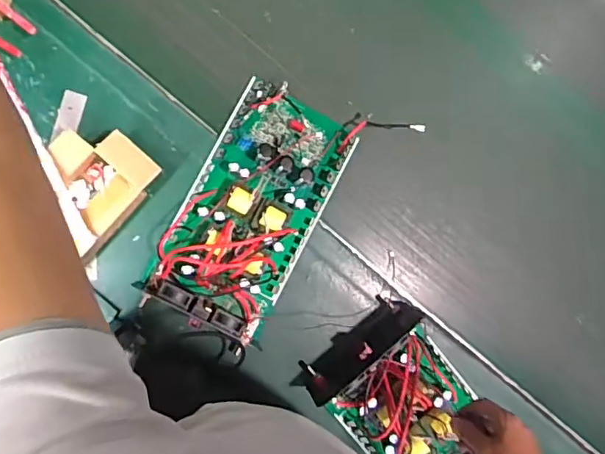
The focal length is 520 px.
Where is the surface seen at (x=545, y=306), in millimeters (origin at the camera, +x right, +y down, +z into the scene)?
(413, 135, 893)

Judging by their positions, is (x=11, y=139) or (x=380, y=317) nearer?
(x=11, y=139)

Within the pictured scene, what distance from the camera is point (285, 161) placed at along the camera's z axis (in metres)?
0.720

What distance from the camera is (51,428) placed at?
0.694ft

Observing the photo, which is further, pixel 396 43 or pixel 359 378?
pixel 396 43

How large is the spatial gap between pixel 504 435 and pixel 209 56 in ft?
2.034

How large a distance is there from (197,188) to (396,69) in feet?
1.149

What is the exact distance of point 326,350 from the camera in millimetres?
764

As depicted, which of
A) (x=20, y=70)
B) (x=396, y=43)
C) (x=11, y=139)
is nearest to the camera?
(x=11, y=139)

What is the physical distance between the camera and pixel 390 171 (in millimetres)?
793

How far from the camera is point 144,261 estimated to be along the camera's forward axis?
0.727 meters

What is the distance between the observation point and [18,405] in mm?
213

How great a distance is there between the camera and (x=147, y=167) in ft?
2.234

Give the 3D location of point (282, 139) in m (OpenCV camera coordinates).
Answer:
(-0.030, -0.129, 0.757)

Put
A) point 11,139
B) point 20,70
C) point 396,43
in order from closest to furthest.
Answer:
point 11,139, point 20,70, point 396,43

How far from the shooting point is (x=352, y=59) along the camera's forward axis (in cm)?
78.3

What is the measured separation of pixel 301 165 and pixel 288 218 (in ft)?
0.260

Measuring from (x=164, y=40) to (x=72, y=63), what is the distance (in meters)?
0.133

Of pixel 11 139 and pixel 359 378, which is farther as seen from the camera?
pixel 359 378

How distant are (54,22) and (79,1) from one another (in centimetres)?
4.7

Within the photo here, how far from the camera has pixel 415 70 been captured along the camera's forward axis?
0.797 meters

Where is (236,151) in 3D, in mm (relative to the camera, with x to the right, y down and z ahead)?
(-94, -108, 739)

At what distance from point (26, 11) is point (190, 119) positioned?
0.876ft
